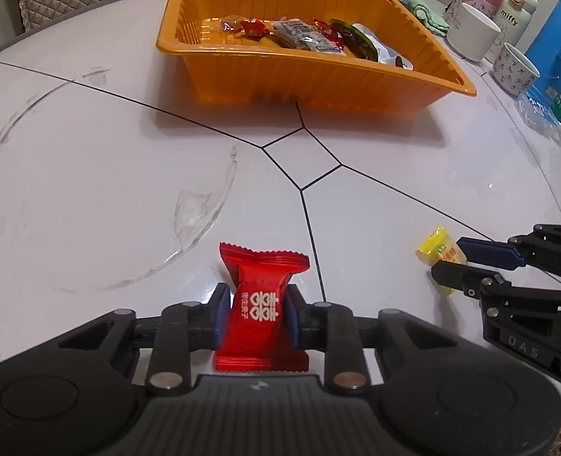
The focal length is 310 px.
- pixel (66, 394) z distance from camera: 4.7 cm
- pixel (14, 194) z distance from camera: 16.9 cm
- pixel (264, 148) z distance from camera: 23.1 cm
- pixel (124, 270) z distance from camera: 16.9 cm
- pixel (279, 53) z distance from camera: 18.1 cm
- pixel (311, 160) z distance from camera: 23.5 cm
